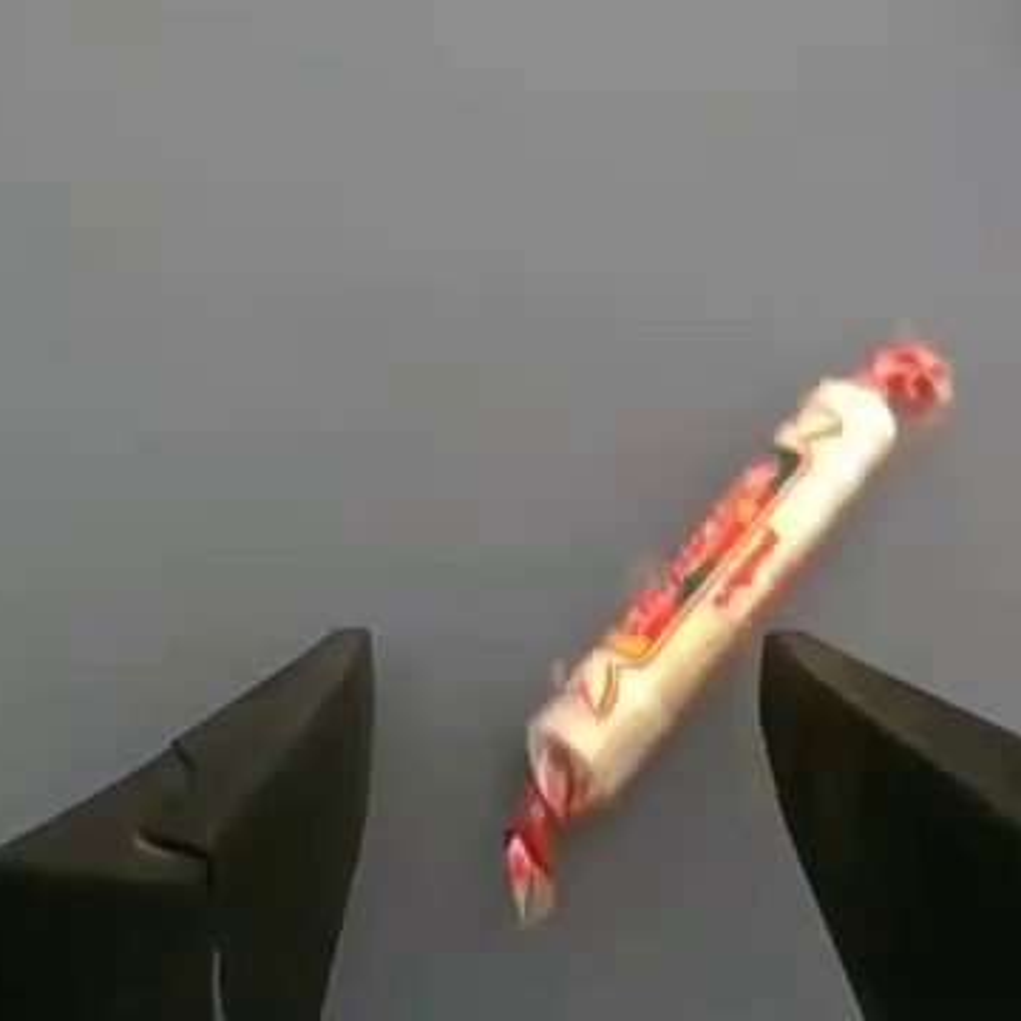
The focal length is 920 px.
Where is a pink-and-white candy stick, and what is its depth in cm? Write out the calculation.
Pixel: (602, 721)
Opposite edges: (653, 576), (736, 640)
Apparent size = sqrt((736 - 653)^2 + (640 - 576)^2) = 105 px
Actual size ≈ 1.3 cm
Depth = focal length * actual size / apparent size = 920 * 1.3 / 105 = 11.4 cm
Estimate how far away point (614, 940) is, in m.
0.110
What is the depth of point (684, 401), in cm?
13.4
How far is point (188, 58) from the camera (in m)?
0.139
